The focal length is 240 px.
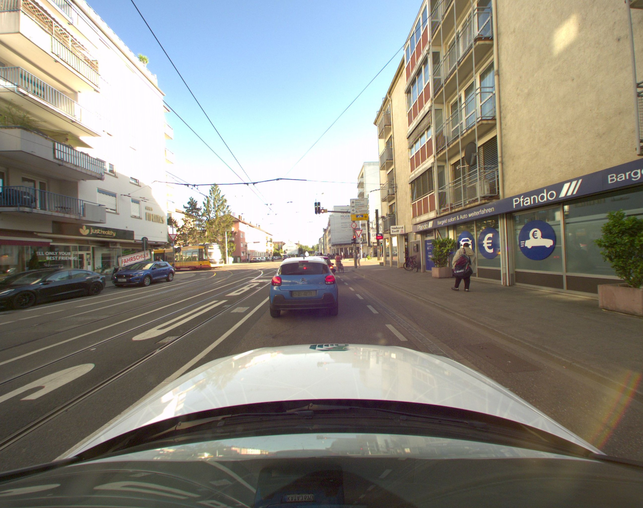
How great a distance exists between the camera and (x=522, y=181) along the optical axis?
7533 mm

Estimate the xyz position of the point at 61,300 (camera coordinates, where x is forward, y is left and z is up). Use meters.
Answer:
(10.72, 11.78, -2.09)

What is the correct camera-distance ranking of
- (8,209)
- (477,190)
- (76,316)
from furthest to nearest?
(8,209) > (477,190) > (76,316)

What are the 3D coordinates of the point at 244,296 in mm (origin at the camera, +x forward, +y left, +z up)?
(9197, 3126, -1665)

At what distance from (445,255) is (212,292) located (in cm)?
1076

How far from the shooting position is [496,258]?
891cm

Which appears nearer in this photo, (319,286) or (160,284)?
(319,286)

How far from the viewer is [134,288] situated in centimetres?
1449

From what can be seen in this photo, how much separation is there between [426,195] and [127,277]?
17945 millimetres

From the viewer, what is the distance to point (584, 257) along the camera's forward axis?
600cm

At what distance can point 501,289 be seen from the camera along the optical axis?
7.59 metres

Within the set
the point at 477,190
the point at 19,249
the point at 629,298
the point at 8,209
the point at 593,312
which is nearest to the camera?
the point at 629,298

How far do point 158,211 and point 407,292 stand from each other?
24.4 m

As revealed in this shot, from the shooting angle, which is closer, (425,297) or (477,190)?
(425,297)

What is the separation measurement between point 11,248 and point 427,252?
2242 cm

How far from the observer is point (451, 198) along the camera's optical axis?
37.4ft

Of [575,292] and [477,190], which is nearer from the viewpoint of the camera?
[575,292]

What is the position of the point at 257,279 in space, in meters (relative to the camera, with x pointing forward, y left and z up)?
(15.54, 4.42, -1.73)

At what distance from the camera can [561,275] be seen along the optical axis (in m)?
6.54

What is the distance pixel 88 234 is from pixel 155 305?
1309 cm

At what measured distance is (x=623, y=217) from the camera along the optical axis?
14.6 feet

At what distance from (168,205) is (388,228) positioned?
23269 millimetres

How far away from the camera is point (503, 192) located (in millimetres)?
8252
